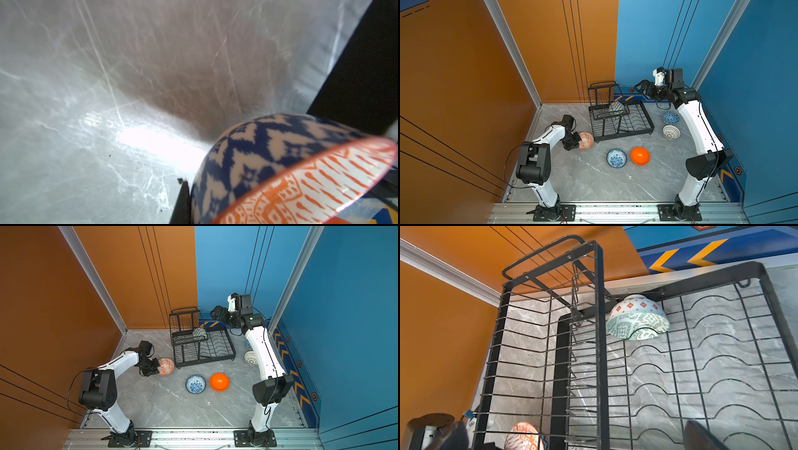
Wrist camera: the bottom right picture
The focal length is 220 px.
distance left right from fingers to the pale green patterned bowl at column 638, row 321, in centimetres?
Roughly 11.7 cm right.
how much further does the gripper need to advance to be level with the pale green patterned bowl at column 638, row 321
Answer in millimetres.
The pale green patterned bowl at column 638, row 321: 275 mm.
